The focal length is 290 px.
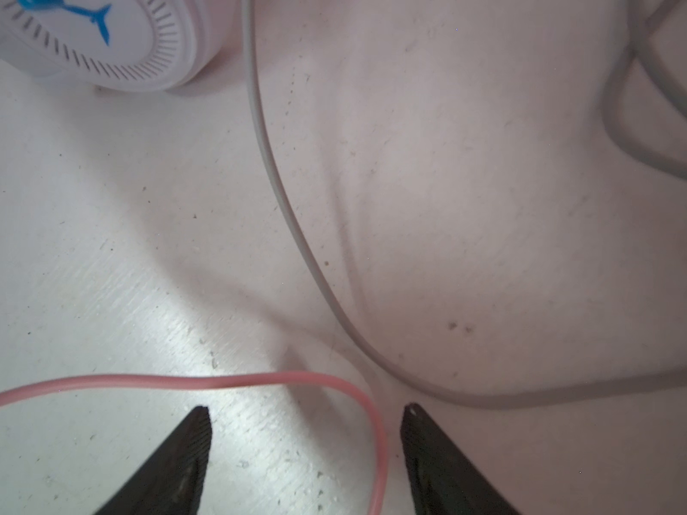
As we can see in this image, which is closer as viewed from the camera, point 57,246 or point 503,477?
point 503,477

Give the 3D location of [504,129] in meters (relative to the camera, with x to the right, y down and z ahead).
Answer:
(0.062, -0.047, 0.122)

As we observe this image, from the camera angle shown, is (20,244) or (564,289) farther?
(20,244)

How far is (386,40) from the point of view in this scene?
0.13 meters

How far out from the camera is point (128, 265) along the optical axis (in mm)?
139

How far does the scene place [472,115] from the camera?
0.12m

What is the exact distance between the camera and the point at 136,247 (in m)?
0.14

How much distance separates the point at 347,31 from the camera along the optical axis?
0.444 ft

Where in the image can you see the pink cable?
(178, 382)

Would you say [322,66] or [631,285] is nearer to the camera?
[631,285]

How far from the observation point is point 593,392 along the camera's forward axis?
0.357 ft

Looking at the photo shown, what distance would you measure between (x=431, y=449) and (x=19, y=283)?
0.23 metres

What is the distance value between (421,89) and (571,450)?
136 millimetres

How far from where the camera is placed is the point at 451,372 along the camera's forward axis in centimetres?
11.5

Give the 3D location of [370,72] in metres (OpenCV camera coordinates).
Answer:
(0.011, -0.078, 0.132)

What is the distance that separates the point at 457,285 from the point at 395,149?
0.190 ft

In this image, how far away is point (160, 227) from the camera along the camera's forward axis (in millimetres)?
139

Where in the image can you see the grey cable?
(290, 213)

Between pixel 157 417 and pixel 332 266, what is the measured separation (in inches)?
4.25
